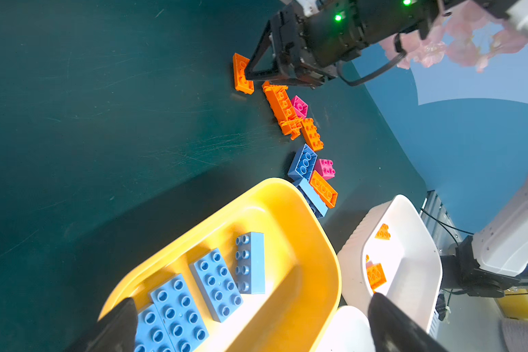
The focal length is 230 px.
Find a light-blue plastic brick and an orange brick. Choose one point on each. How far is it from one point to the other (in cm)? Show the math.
Light-blue plastic brick: pixel (210, 270), depth ~ 24.6 cm
Orange brick: pixel (328, 194), depth ~ 41.0 cm
Difference across the image ~ 19.1 cm
Depth difference = 41.0 - 24.6 = 16.4 cm
Total distance = sqrt(difference across the image**2 + depth difference**2) = sqrt(19.1**2 + 16.4**2) = 25.2 cm
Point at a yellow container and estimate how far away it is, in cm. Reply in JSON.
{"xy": [280, 321], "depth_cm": 28.6}
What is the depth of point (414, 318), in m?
0.37
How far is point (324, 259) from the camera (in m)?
0.30
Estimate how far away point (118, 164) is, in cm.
24.4
